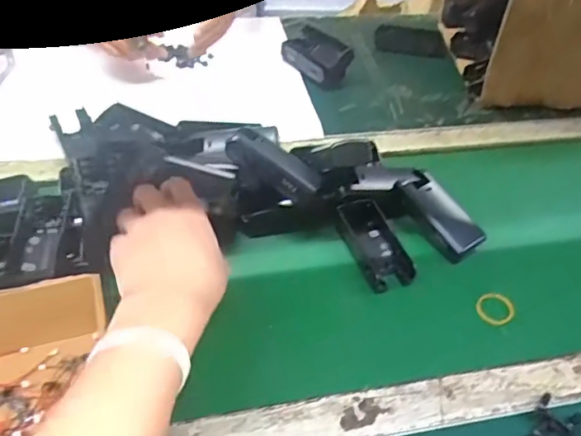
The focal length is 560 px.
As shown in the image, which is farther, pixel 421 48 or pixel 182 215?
pixel 421 48

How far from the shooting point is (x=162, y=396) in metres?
0.309

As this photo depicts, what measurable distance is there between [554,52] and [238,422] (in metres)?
0.603

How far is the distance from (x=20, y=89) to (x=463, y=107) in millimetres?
584

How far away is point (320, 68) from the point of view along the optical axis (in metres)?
0.782

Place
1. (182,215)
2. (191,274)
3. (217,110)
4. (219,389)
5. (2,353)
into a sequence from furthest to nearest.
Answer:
(217,110) > (219,389) > (2,353) > (182,215) > (191,274)

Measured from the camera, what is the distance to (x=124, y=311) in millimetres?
364

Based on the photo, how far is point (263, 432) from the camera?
1.437 ft

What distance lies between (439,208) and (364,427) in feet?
0.795

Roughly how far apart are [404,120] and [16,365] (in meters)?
0.530

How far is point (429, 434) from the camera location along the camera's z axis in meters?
0.447

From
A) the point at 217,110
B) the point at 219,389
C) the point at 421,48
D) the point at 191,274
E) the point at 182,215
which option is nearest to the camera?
the point at 191,274

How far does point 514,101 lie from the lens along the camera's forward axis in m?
0.761

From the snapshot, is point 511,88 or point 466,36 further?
point 466,36

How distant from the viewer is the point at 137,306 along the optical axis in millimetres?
362

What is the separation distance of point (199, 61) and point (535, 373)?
0.603 meters

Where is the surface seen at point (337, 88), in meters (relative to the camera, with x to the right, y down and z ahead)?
(0.067, -0.184, 0.795)

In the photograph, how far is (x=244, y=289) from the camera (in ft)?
1.905

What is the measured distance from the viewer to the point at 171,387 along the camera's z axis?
320 millimetres

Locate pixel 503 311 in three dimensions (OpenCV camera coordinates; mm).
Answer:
(208, 92, 540)

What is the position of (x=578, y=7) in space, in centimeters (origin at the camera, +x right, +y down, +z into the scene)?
(35.1, -25.7, 66.9)

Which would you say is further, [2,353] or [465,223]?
[465,223]

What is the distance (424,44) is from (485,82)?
130 mm
